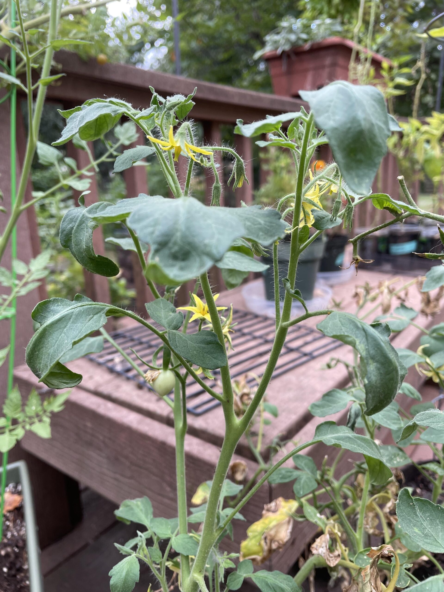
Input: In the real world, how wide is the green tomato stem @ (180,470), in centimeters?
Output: 0.7 centimeters
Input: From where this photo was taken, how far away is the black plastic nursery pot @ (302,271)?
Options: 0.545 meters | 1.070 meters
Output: 1.070 meters
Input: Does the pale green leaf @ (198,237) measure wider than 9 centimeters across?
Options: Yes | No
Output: No
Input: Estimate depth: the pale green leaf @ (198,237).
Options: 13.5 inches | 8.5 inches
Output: 13.5 inches
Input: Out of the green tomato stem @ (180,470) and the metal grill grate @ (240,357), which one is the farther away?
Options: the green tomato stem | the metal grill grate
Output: the metal grill grate
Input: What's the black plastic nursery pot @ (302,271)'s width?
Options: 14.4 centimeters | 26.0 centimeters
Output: 14.4 centimeters
